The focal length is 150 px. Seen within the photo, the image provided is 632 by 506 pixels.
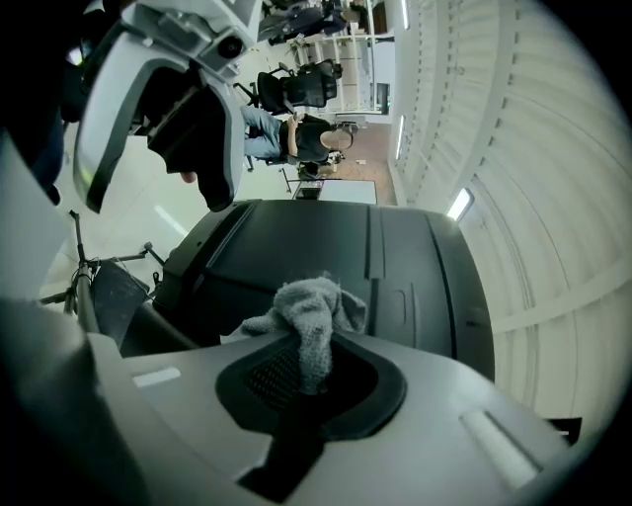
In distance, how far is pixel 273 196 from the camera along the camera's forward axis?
2.531m

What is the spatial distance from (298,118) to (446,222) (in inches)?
64.16

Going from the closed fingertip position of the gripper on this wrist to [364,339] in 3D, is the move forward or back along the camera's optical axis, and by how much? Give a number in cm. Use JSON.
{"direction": "back", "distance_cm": 2.5}

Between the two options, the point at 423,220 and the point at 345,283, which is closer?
the point at 345,283

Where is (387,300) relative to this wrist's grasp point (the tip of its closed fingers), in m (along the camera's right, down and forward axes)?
(0.111, 0.017, 0.094)

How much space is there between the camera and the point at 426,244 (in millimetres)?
258

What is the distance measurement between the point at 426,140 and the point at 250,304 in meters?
3.965

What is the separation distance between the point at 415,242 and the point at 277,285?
271mm

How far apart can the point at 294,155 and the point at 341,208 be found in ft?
4.318

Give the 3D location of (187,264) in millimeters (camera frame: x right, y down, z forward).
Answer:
(-270, 24, 255)

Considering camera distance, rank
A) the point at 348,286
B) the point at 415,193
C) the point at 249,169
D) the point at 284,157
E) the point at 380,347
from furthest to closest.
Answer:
the point at 415,193, the point at 249,169, the point at 284,157, the point at 348,286, the point at 380,347

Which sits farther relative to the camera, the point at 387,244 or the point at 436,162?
the point at 436,162

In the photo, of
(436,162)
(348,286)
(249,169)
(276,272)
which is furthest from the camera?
(436,162)

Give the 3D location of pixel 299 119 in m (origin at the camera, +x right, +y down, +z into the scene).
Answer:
(-0.166, -1.349, 1.206)

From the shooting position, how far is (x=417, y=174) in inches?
113.79

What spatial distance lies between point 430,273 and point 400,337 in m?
0.126

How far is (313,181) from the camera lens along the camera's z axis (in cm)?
344.1

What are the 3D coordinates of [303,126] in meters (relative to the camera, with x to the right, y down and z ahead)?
(-0.125, -1.266, 1.226)

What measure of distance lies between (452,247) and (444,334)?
0.192m

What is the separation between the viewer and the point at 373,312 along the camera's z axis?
19.2 centimetres

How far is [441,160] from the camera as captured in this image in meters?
1.932

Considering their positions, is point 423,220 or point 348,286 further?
point 423,220

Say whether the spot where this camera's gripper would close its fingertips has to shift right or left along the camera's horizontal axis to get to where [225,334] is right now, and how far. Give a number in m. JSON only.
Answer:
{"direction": "left", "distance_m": 0.132}

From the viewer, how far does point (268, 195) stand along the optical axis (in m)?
2.377

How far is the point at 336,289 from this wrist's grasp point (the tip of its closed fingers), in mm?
34

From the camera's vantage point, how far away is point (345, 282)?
228 mm

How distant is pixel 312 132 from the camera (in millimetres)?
1242
